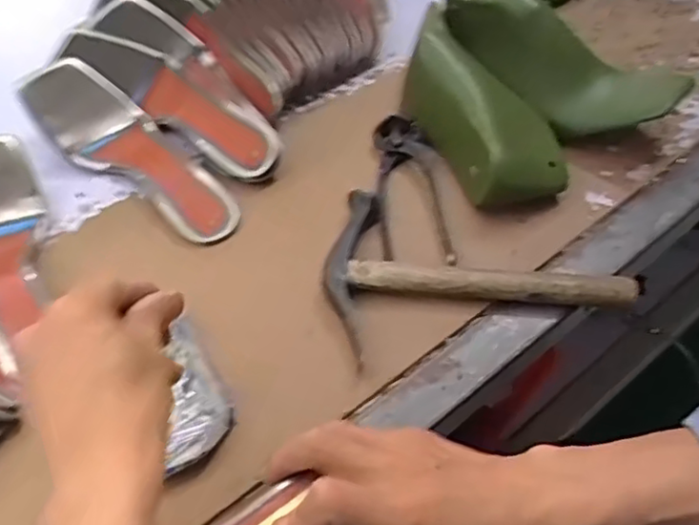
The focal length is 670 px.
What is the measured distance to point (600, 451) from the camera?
36.1 cm

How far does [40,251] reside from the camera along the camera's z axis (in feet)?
1.809

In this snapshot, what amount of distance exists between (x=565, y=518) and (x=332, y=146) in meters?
0.379

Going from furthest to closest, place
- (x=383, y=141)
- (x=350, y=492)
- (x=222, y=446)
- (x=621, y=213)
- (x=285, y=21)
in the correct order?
(x=285, y=21) → (x=383, y=141) → (x=621, y=213) → (x=222, y=446) → (x=350, y=492)

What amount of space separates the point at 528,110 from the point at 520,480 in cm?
37.2

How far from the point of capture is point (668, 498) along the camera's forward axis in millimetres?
332

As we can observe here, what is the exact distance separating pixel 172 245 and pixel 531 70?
400 millimetres

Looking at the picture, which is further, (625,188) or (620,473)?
(625,188)

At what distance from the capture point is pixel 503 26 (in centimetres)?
60.7

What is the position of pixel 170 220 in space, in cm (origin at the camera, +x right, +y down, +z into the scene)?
(-14.9, -3.5, 55.9)

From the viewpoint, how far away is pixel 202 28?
0.652 metres

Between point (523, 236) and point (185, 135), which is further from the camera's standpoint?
point (185, 135)

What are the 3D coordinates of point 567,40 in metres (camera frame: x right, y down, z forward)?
(0.209, -0.212, 0.641)

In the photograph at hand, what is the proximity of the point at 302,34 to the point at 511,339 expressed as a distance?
0.372 m

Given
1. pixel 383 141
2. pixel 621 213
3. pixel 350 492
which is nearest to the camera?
pixel 350 492

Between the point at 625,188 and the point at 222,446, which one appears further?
the point at 625,188

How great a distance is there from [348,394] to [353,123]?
0.265 m

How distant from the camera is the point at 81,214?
0.583 m

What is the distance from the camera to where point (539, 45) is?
642 millimetres

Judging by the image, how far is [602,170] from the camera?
0.568m

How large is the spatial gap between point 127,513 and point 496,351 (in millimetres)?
286

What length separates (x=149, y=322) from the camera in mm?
349

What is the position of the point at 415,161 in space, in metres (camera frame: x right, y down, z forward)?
(0.057, -0.087, 0.582)
